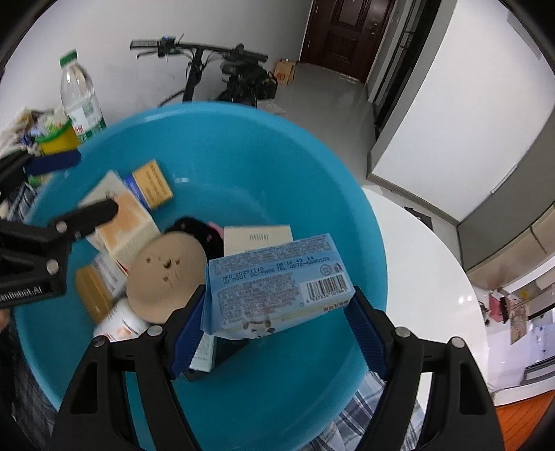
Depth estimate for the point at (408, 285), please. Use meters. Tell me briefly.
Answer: Somewhere near 0.244 m.
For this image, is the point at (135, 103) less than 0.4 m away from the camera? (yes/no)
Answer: No.
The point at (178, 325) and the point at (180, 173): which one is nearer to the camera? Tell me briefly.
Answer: It's the point at (178, 325).
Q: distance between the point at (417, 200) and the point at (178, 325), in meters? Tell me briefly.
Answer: Straight line: 1.766 m.
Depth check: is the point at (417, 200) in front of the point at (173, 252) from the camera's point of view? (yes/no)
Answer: No.
